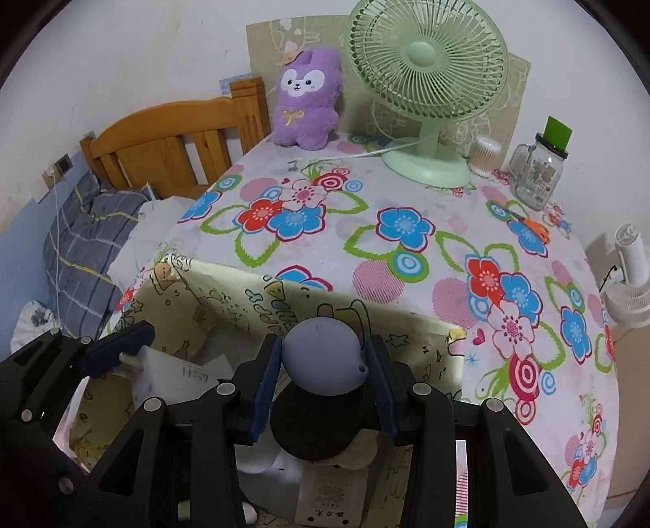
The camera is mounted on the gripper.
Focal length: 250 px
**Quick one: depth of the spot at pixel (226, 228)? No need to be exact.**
309 mm

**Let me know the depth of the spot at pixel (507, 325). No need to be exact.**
213 mm

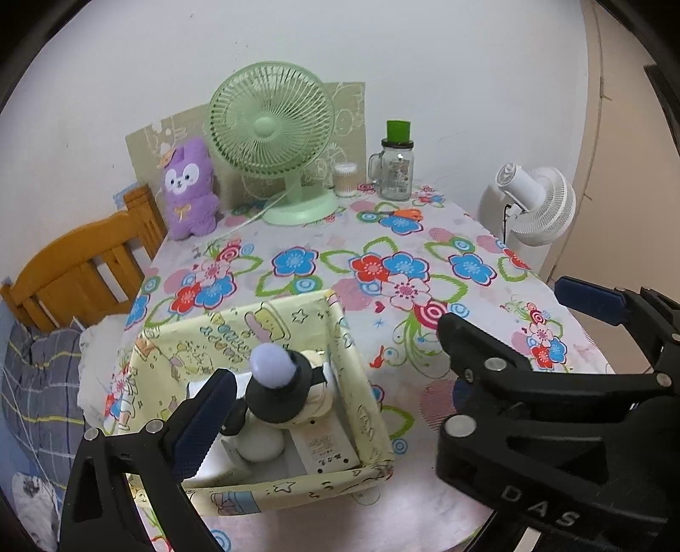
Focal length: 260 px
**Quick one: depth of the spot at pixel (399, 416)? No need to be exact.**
233 mm

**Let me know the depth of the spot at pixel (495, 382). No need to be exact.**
62 mm

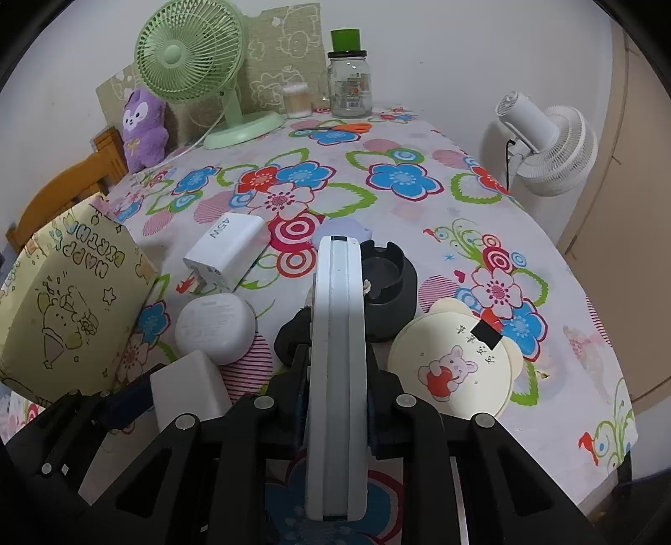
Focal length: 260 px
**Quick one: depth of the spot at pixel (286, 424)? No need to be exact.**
72 mm

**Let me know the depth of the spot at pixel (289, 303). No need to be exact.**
166 mm

